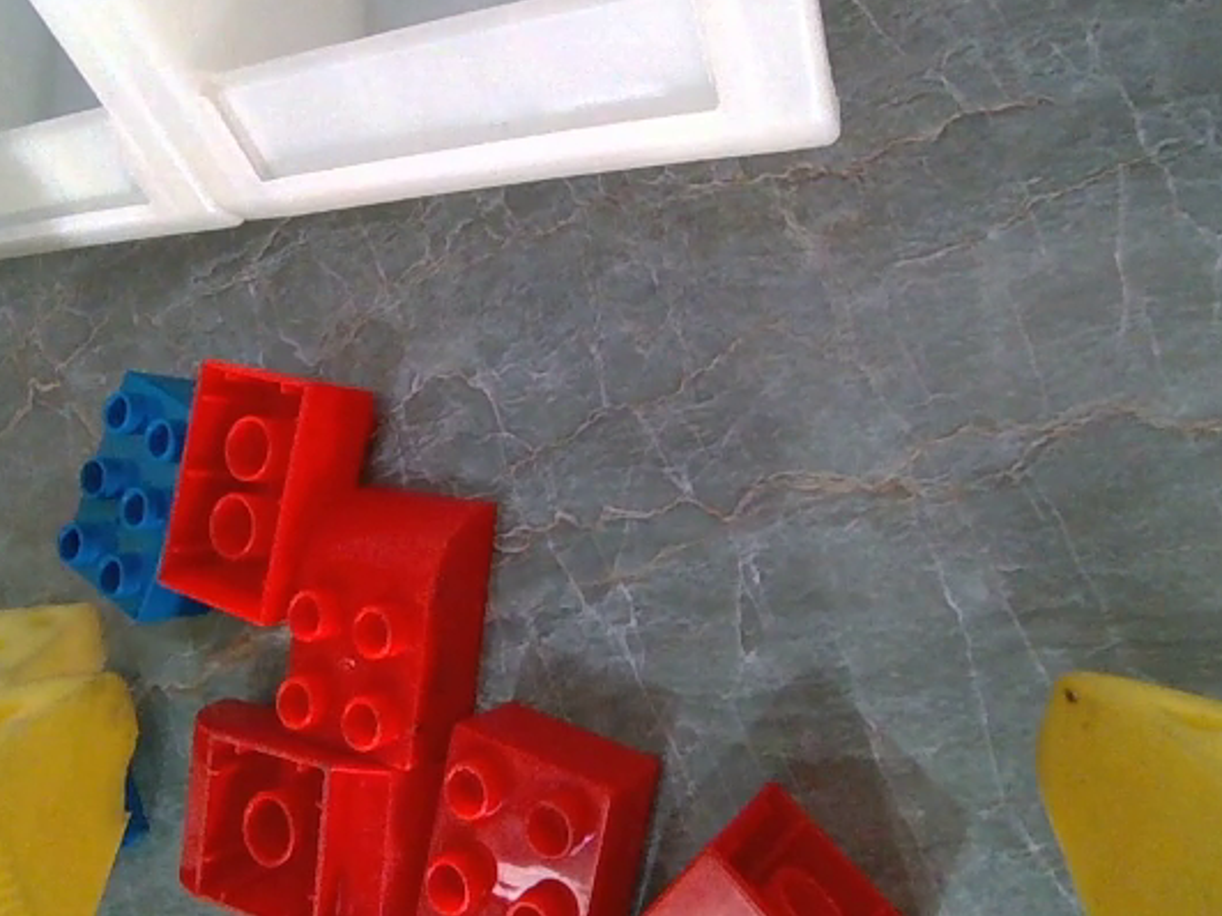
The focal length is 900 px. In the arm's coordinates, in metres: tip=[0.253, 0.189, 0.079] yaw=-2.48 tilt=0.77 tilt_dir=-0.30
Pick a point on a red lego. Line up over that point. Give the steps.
Red lego: pixel (546, 799)
Where the gripper would land: (777, 643)
Error right in the picture ≈ -0.031 m
Error up in the picture ≈ -0.023 m
Picture right, in the arm's axes = (cos(yaw), sin(yaw)) = (cos(-2.48), sin(-2.48)) = (-0.789, -0.614)
Picture up, in the arm's axes = (-sin(yaw), cos(yaw)) = (0.614, -0.789)
Move = error right × picture right + error up × picture up = -0.031 × (-0.789, -0.614) + (-0.023) × (0.614, -0.789) = (0.010, 0.037) m
New position = tip + move = (0.253, 0.189) + (0.010, 0.037) = (0.263, 0.226) m
Distance to move = √(0.010² + 0.037²) = 0.038 m
Already lined up (within 0.02 m)? 0.038 ≥ 0.02, so no
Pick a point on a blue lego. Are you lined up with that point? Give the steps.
Blue lego: pixel (111, 542)
Where the gripper would land: (777, 643)
Error right in the picture ≈ -0.143 m
Error up in the picture ≈ 0.016 m
Picture right, in the arm's axes = (cos(yaw), sin(yaw)) = (cos(-2.48), sin(-2.48)) = (-0.789, -0.614)
Picture up, in the arm's axes = (-sin(yaw), cos(yaw)) = (0.614, -0.789)
Move = error right × picture right + error up × picture up = -0.143 × (-0.789, -0.614) + 0.016 × (0.614, -0.789) = (0.123, 0.075) m
New position = tip + move = (0.253, 0.189) + (0.123, 0.075) = (0.376, 0.264) m
Distance to move = √(0.123² + 0.075²) = 0.144 m
Lined up (within 0.02 m)? 0.144 ≥ 0.02, so no
